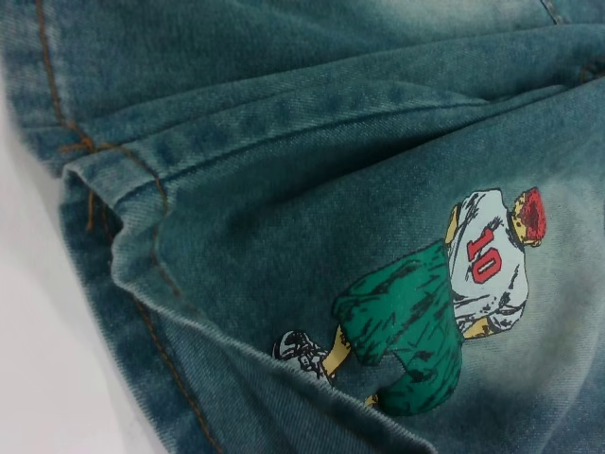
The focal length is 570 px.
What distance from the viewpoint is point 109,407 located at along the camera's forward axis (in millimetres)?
169

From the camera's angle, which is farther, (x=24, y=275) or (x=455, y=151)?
(x=455, y=151)

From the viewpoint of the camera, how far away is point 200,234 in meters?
0.18

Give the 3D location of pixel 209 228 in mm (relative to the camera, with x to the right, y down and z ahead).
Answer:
(-27, -1, 178)

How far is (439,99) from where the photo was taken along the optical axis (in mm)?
221

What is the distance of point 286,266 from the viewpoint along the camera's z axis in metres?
0.18

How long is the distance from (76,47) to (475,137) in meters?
0.14

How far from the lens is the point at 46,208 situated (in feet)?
0.57

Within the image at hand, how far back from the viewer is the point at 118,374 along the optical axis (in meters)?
0.17

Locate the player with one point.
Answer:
[444,303]

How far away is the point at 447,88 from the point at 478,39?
0.03 m

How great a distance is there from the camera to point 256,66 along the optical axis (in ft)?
0.69

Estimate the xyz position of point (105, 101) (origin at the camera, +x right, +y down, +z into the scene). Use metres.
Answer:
(-0.061, -0.041, 0.185)

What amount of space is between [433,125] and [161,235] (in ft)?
0.36

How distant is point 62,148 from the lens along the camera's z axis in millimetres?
165

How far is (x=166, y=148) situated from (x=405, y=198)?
0.267 feet

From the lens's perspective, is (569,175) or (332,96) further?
(569,175)

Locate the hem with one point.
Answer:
(114,241)

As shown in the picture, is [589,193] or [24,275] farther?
[589,193]
